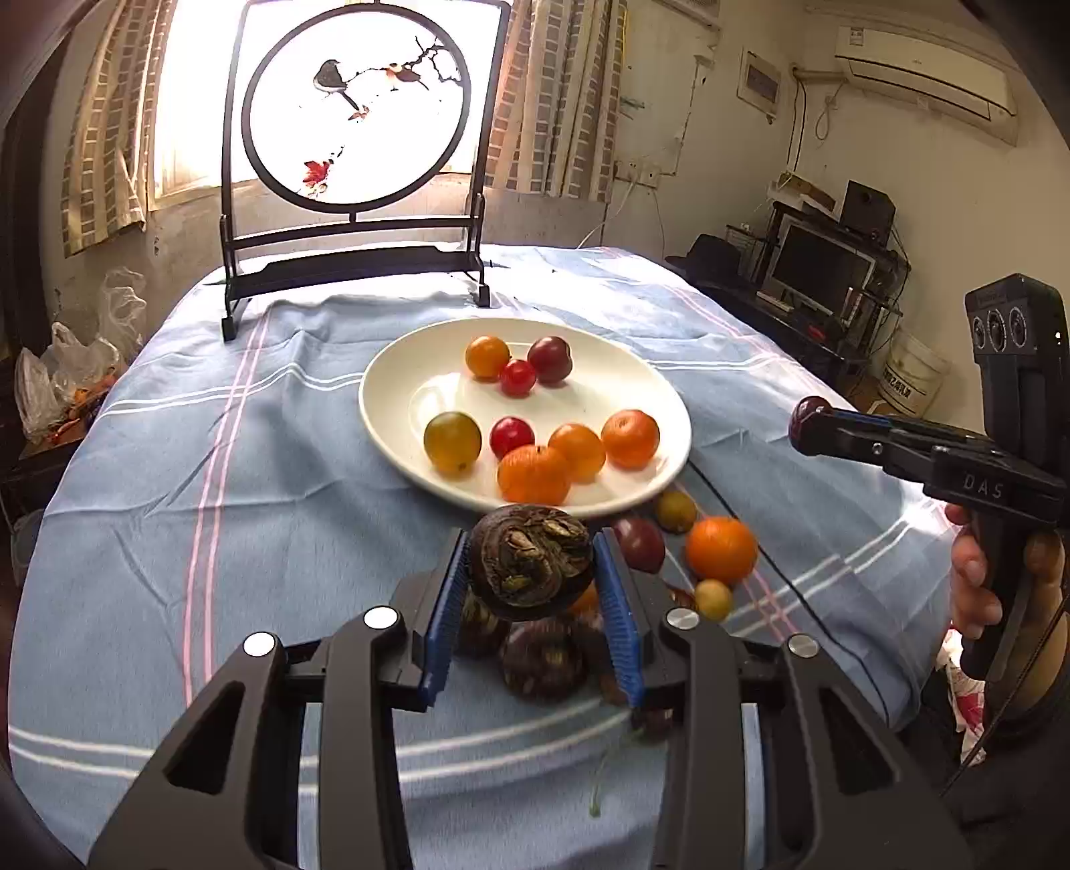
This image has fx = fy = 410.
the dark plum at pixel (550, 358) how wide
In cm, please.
3.6 cm

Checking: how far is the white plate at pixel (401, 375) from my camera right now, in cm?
33.1 cm

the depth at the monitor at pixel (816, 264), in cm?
122.3 cm

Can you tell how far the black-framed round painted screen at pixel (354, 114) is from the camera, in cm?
35.4 cm

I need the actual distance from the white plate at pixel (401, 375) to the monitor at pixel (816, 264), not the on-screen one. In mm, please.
1649 mm

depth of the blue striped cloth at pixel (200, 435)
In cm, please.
25.6 cm

